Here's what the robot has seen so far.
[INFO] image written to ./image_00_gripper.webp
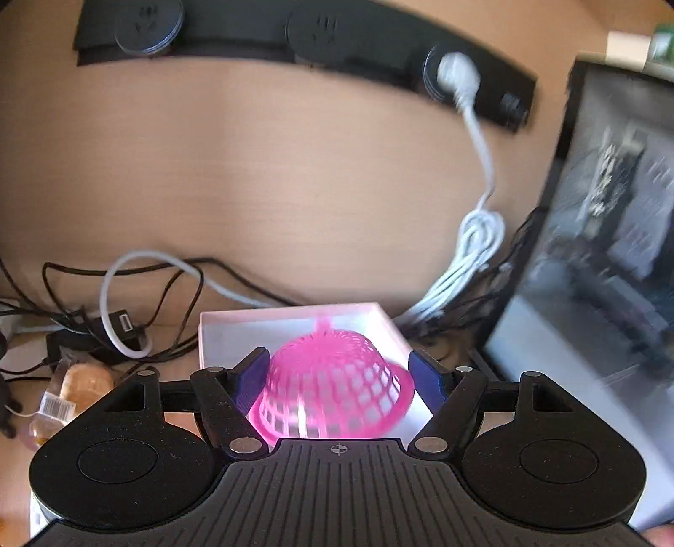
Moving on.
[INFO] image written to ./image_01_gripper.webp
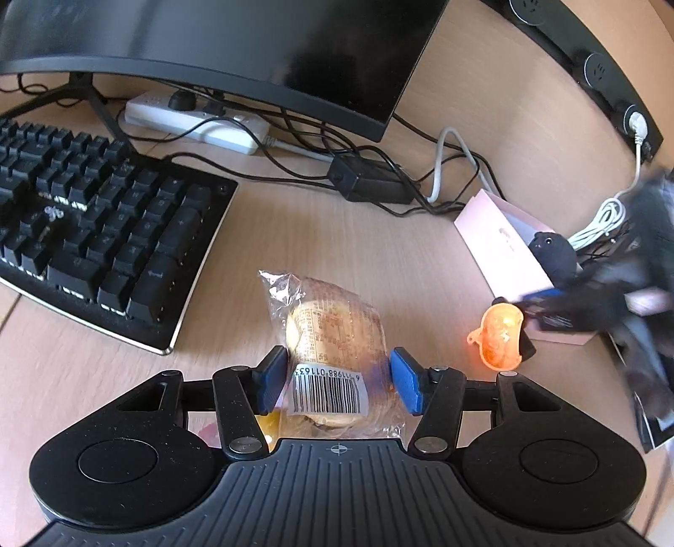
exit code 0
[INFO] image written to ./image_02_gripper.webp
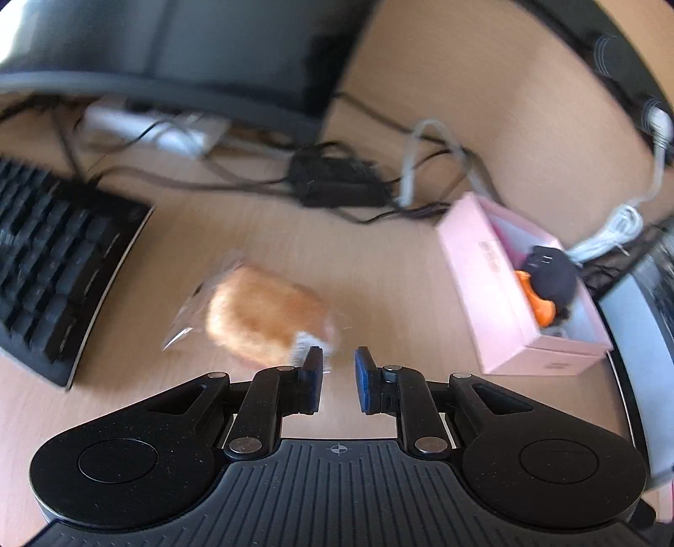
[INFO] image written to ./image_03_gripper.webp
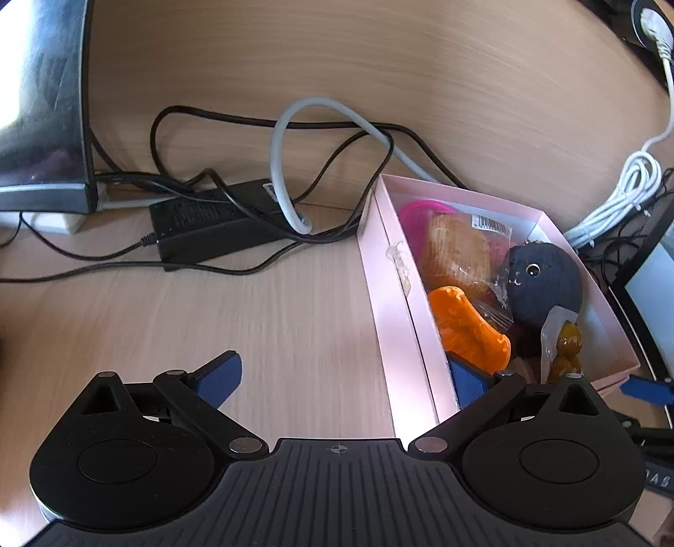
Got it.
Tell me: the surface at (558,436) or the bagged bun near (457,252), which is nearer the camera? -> It looks like the surface at (558,436) is nearer.
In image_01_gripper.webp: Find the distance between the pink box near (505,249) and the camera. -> 12.4 inches or so.
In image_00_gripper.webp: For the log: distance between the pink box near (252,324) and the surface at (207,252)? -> About 3.4 inches, straight-line.
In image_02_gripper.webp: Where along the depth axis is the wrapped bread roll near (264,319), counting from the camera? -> Around 6.4 inches.
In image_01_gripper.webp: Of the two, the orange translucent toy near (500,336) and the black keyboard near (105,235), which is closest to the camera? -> The black keyboard, by the look of it.
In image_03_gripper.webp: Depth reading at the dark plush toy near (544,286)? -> 6.8 inches from the camera.
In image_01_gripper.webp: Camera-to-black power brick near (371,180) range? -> Depth: 12.7 inches.
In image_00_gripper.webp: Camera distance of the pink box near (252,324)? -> It's roughly 11.7 inches from the lens.
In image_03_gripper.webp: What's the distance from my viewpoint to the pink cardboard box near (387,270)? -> Close to 8.1 inches.
